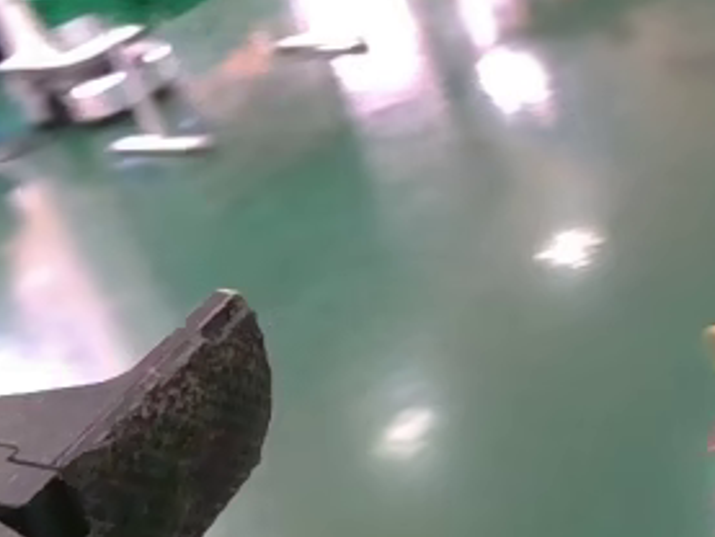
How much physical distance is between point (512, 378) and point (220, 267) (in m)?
1.227

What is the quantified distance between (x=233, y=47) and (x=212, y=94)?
0.600m

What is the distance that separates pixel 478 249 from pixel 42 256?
5.406 ft

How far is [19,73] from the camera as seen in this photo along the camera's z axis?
4755 millimetres

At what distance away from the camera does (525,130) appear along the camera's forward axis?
337.7 centimetres

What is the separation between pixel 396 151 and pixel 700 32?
3.537 ft

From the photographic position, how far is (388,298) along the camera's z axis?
2.772 metres

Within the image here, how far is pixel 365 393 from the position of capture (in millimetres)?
2446

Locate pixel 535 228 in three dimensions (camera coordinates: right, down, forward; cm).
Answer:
(45.5, -10.2, 281.8)

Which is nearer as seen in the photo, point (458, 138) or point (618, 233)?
point (618, 233)

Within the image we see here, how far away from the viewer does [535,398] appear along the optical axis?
220.4 centimetres

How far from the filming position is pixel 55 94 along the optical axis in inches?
187.34

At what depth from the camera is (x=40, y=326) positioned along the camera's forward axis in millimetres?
3357

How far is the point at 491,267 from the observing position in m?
2.723

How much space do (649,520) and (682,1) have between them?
2.557 m

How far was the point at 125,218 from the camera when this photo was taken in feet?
12.809

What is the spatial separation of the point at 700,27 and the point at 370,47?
1455 millimetres

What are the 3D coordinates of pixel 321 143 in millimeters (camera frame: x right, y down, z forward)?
(-106, -423, 3848)

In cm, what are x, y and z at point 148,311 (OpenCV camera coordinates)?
(-54.8, 11.1, 319.8)
